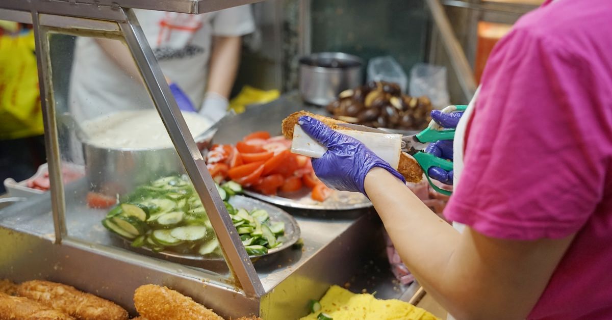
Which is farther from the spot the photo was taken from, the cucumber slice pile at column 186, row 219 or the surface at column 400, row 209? the cucumber slice pile at column 186, row 219
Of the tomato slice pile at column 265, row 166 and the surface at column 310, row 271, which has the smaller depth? the surface at column 310, row 271
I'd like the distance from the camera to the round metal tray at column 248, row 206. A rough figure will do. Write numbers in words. five feet
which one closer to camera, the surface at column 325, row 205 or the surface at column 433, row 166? the surface at column 433, row 166
